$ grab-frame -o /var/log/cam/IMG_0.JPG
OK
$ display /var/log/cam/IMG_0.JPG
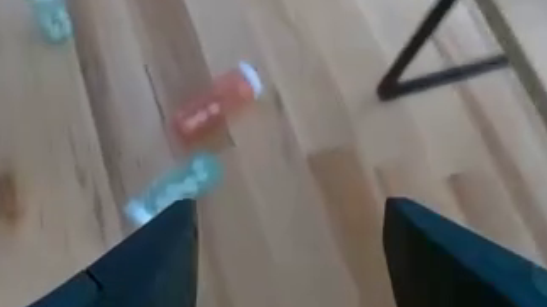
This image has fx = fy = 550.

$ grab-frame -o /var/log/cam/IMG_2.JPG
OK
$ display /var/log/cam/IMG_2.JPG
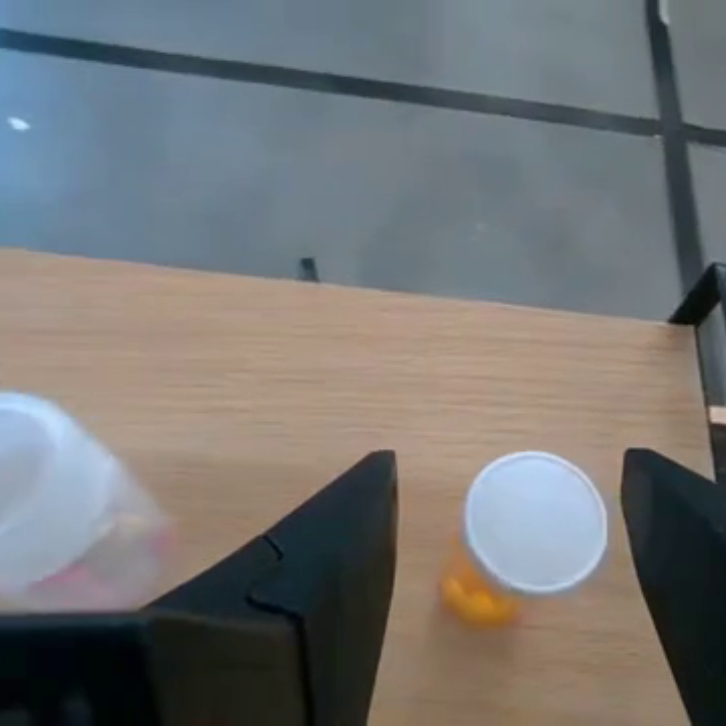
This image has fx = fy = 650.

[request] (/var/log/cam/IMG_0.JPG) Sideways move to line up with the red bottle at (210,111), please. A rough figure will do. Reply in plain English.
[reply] Laterally, the red bottle at (210,111) lies away from the gripper tips by 4 centimetres left.
